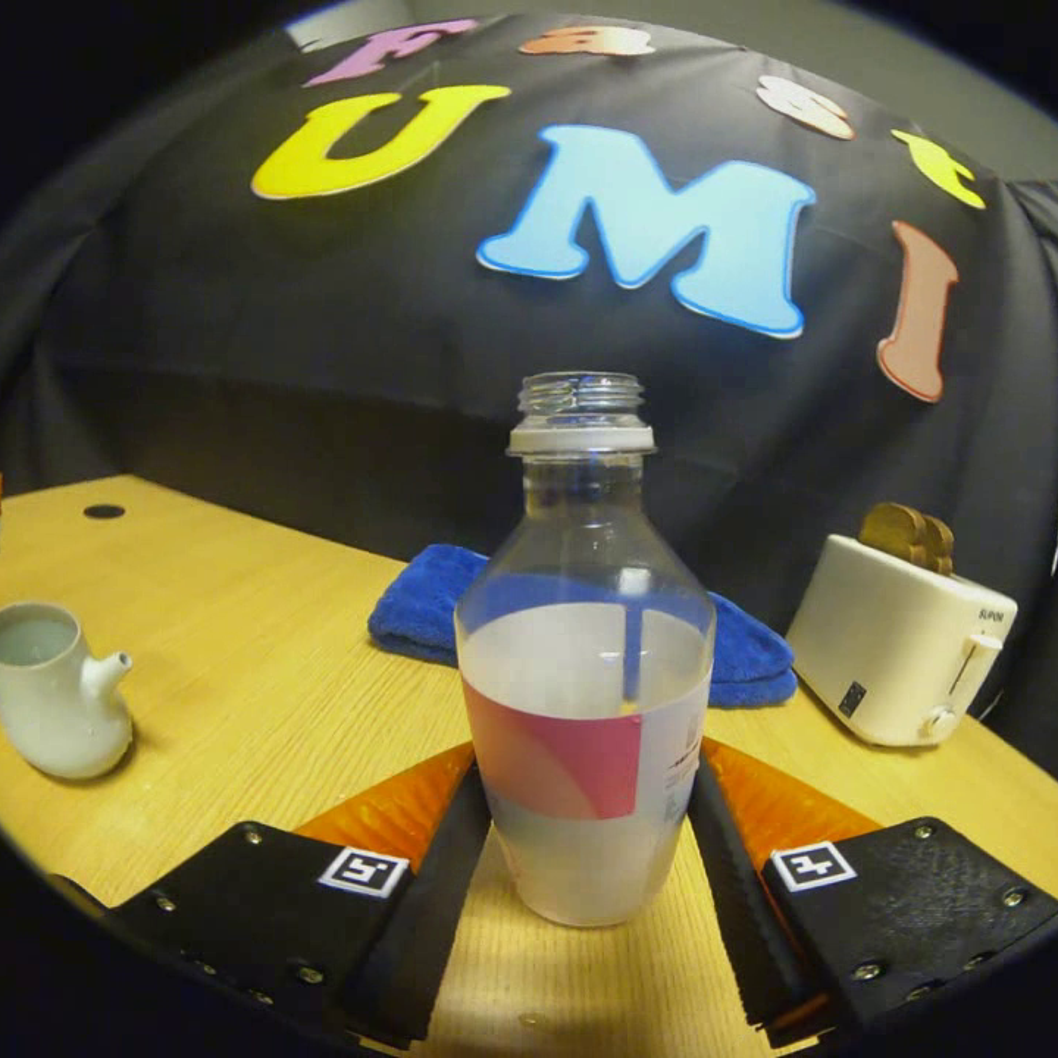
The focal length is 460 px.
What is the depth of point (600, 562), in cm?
9.1
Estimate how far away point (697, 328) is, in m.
0.44
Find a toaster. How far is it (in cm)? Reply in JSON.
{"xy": [904, 639], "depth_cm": 28.6}
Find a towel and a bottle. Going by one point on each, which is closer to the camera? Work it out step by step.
Towel: at (426, 603), depth ~ 32.8 cm
Bottle: at (585, 661), depth ~ 8.3 cm
Depths: 8.3 < 32.8
Closer: bottle
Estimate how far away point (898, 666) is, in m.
0.28
